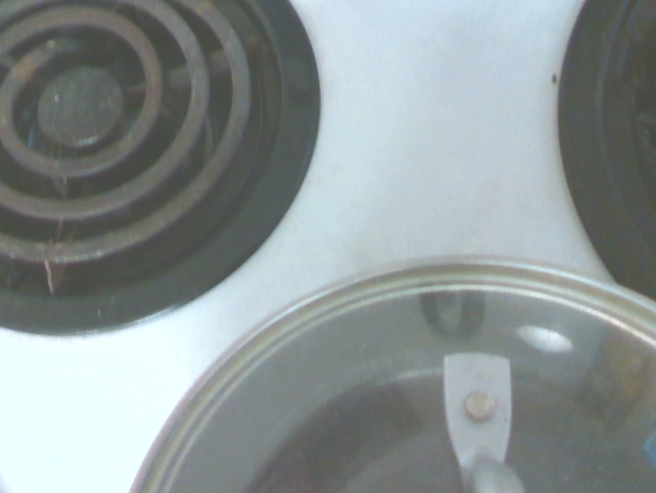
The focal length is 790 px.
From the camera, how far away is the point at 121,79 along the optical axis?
1.043 ft

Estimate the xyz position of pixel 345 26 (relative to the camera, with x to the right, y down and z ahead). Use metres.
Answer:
(0.007, -0.090, 0.325)

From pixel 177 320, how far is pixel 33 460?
2.71 inches

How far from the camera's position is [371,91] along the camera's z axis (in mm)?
314

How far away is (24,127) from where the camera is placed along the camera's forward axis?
1.033 feet

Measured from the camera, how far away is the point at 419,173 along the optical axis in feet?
0.988

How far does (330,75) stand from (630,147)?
115 millimetres

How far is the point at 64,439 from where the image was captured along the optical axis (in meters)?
0.279

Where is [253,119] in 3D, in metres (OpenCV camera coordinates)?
(-0.029, -0.049, 0.305)

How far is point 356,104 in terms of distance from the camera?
31.3 centimetres

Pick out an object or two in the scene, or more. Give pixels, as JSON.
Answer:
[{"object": "lid", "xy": [334, 424]}]

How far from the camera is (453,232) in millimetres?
292

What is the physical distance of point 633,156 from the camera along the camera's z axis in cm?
29.0

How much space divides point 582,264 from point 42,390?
197 millimetres

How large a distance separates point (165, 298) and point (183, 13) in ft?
0.396
